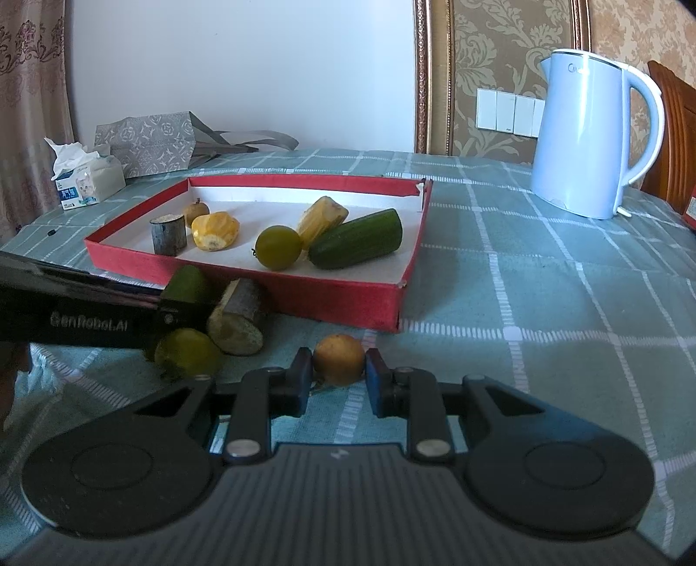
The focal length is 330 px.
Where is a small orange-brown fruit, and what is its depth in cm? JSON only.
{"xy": [339, 359], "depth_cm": 13.6}
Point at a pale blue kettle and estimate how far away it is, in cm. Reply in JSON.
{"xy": [587, 139], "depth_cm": 30.8}
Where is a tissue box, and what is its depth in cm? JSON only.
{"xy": [89, 183], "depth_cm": 44.9}
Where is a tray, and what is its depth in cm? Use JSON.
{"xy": [339, 309], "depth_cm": 19.1}
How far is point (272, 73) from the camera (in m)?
0.70
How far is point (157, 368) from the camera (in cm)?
17.0
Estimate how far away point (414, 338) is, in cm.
18.9
